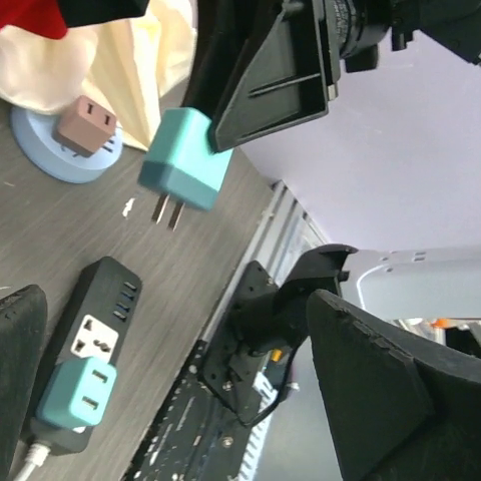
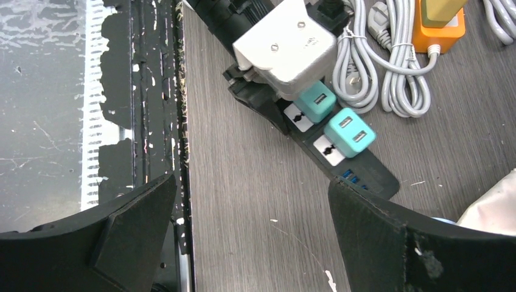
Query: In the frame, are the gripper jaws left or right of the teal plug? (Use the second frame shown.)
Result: Left
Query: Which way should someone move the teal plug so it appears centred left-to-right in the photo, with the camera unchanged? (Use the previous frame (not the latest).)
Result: Right
